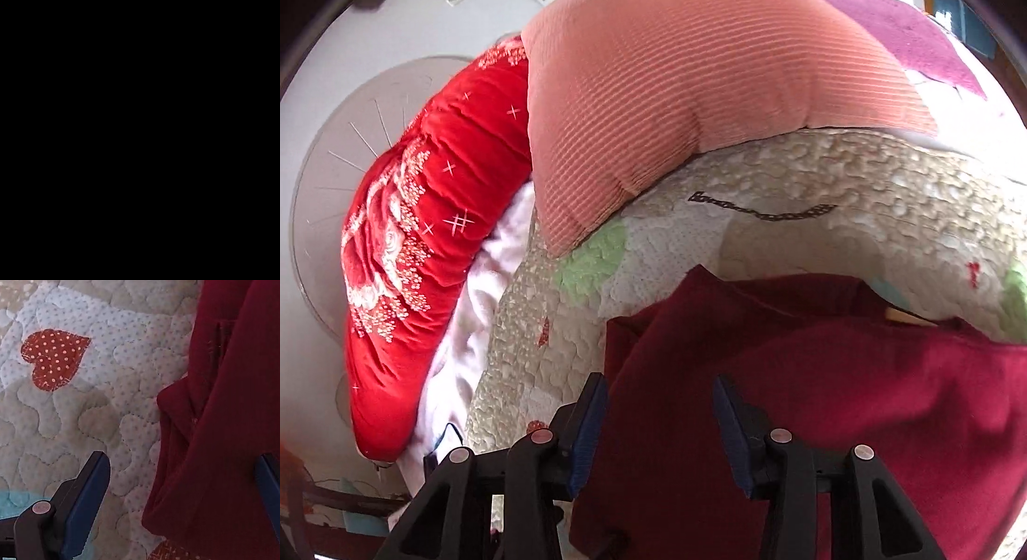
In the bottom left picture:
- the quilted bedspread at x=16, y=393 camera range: 0.132 m.
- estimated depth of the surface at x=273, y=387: 0.108 m.
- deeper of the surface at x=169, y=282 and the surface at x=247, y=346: The surface at x=169, y=282.
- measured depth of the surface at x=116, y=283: 0.147 m.
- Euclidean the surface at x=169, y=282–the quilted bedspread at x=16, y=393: 0.115 m.
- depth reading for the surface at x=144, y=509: 0.125 m.
